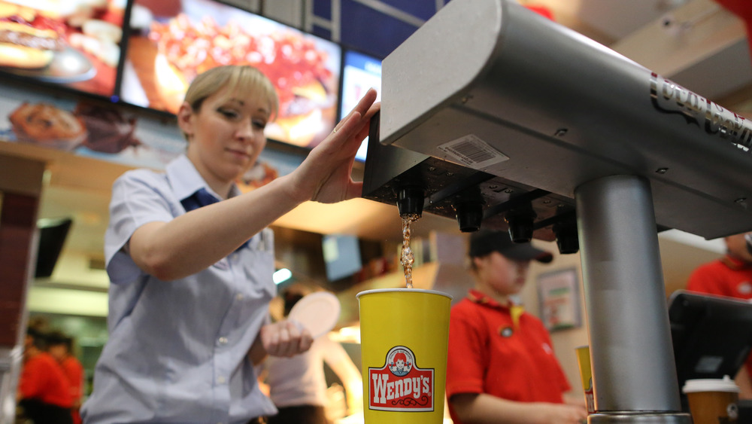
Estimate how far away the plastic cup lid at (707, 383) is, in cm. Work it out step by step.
Edges: (682, 388), (739, 387)
True size ≈ 8.3 cm
Size in pixels = √((739 − 682)² + (388 − 387)²) = 57 px
Focal length ≈ 550 px
Distance = focal length × true size ÷ size in pixels = 550 × 8.3 ÷ 57 = 80.1 cm
